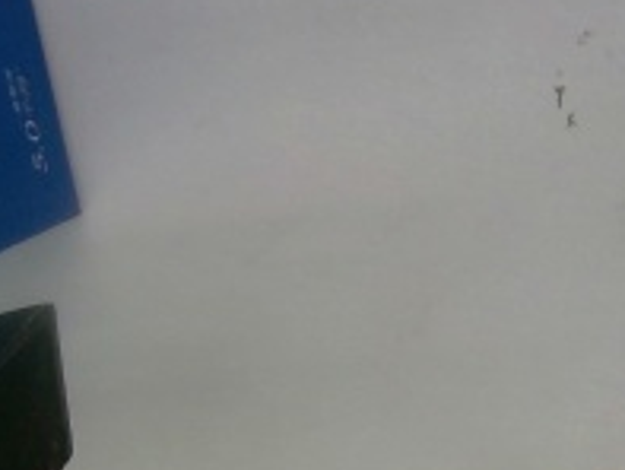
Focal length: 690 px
> What's the camera depth reading for pixel (x=217, y=322)? Round it. Say it as you would aloud.
eleven inches
> What distance separates pixel (x=249, y=65) from the camera? Round it. Say it as you would aloud.
ten inches
> Distance from pixel (x=249, y=65) to pixel (x=217, y=322)? Round it. Say it as you would aloud.
four inches
> Compute the depth of pixel (x=191, y=166) in camera coordinates. Round it. Say it as you would aloud.
ten inches
> Pixel (x=410, y=347) is how far from the camera? Round it. Say it as you would aloud.
eleven inches
> Not the pixel distance, the real one: how far is pixel (x=607, y=376) from pixel (x=191, y=166)? Round it. Say it as you would aloud.
seven inches
> In this picture, how far from the camera is pixel (x=607, y=376)? Round it. Say it as you would aloud.
eleven inches
> Quick one: depth of pixel (x=96, y=163)? Round it. Say it as you would aloud.
ten inches
